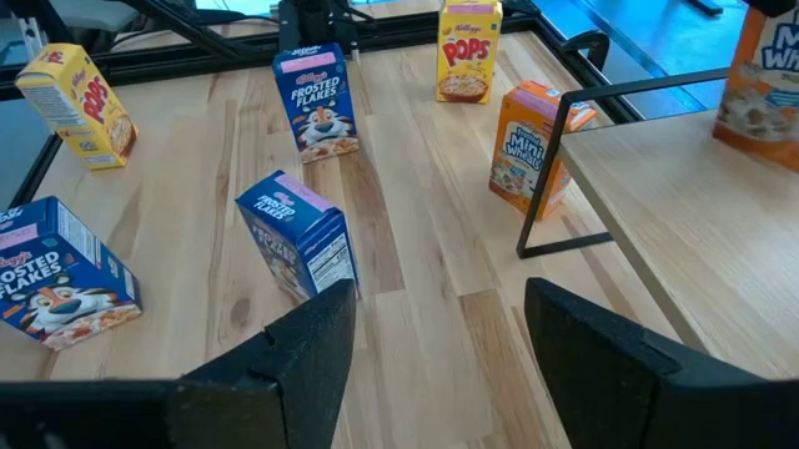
Operator: How much do I need to move up or down, in my own frame, to center the gripper on the orange box at column 531, row 101? In centimetres, please. Roughly is fine.
Robot: Up: 3 cm.
Operator: Sideways, where's the orange box at column 531, row 101 compared to the fingertips? In centimetres, please. Roughly is fine.
Robot: Right: 10 cm.
Operator: With 10 cm more along my pointing direction, would I still be short of the blue box at column 295, row 222? (Y/N)
Robot: Y.
Operator: How far is the blue box at column 295, row 222 laterally from where the fingertips are? In centimetres, please. Roughly is fine.
Robot: Left: 9 cm.
Operator: The orange box at column 531, row 101: still ahead of the fingertips after they advance 10 cm in the direction they face? (Y/N)
Robot: Y.
